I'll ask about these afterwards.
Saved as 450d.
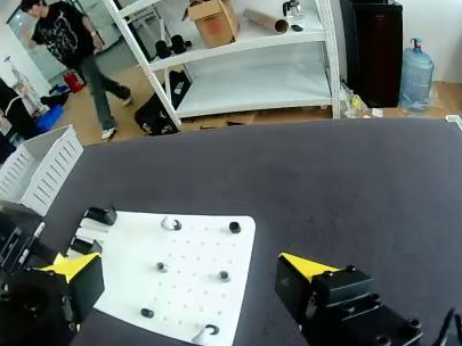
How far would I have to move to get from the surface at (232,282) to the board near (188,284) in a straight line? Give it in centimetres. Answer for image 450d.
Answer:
5.1 centimetres
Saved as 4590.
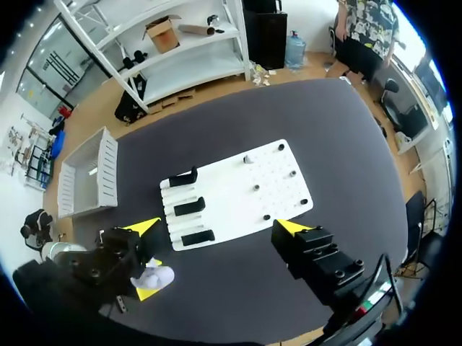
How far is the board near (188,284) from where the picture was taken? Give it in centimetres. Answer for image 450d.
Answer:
25.3 centimetres
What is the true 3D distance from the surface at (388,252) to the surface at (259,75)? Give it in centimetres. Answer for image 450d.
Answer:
167.1 centimetres
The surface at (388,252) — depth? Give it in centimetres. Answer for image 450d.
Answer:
21.8 centimetres
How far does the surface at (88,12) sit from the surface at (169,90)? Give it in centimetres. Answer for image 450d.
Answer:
249.4 centimetres
